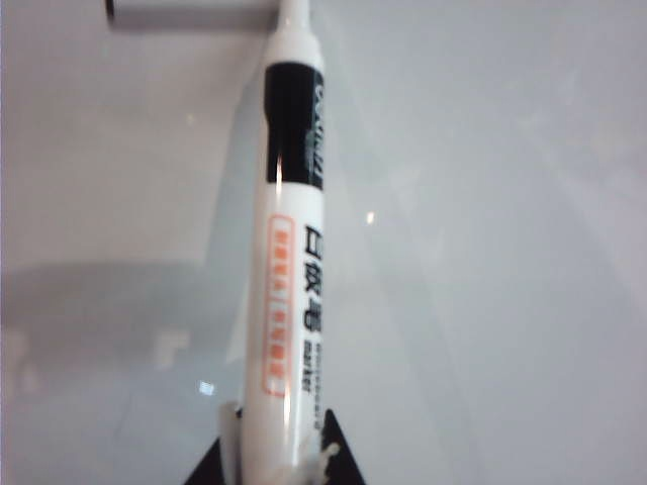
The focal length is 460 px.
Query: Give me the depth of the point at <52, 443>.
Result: roughly 0.255 m
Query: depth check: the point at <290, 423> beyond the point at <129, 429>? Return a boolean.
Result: false
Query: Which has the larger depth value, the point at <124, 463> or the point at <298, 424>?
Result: the point at <124, 463>
